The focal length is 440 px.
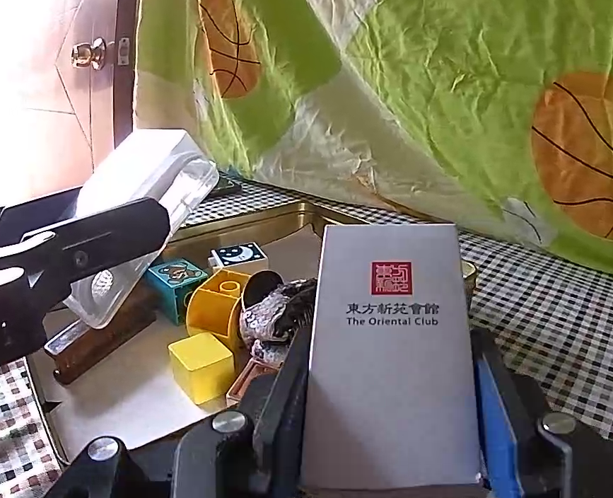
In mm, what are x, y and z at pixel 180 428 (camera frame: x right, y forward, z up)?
(-69, 208, -93)

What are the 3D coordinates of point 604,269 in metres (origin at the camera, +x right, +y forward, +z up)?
(0.307, 0.375, -0.026)

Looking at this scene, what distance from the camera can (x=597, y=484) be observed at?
0.05 meters

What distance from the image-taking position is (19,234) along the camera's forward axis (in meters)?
0.15

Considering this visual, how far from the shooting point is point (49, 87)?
942 mm

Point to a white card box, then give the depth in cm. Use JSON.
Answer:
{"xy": [392, 349], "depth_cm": 10.2}

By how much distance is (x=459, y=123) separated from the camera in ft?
1.37

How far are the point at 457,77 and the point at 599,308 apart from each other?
269 mm

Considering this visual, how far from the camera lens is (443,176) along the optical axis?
0.47 metres

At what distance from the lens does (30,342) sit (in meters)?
0.08

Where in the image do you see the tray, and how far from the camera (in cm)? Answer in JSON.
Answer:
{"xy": [271, 218], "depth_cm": 39.4}

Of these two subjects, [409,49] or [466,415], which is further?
[409,49]

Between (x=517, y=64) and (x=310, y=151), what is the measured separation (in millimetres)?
288

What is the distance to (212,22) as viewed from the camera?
57.1 centimetres

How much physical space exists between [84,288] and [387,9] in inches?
16.70

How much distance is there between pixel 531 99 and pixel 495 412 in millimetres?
374

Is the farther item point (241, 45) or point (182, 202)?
point (241, 45)

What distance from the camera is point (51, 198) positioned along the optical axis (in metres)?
0.16

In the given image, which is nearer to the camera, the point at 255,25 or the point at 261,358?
the point at 261,358
